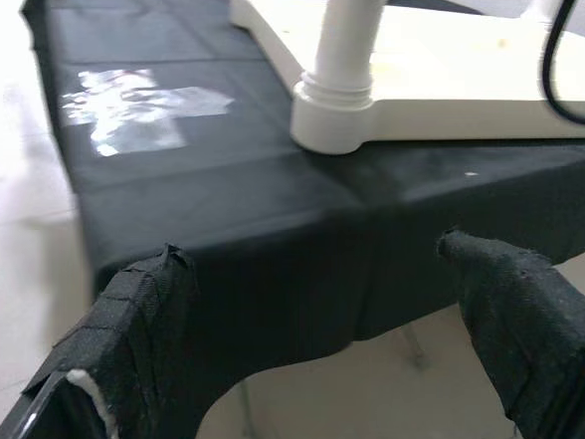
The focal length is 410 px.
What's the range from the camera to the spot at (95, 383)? That's 6.0 centimeters.
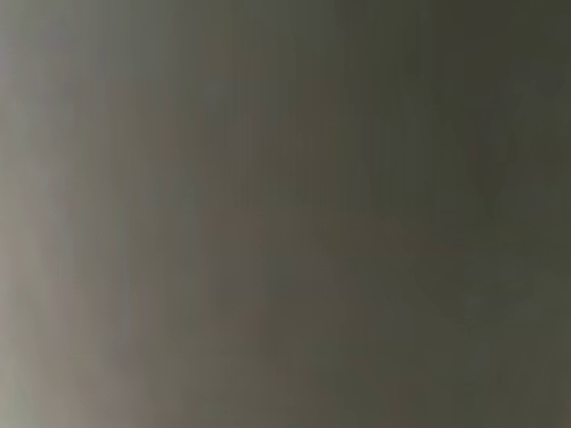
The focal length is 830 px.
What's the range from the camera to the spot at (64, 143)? That's 4.3 centimeters.
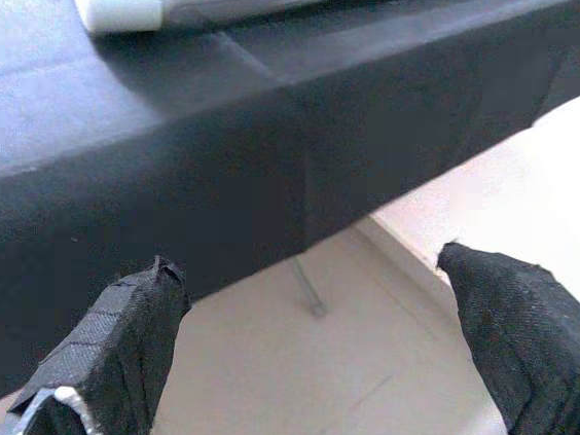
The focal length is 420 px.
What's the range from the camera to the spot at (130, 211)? That's 16.9 centimeters.
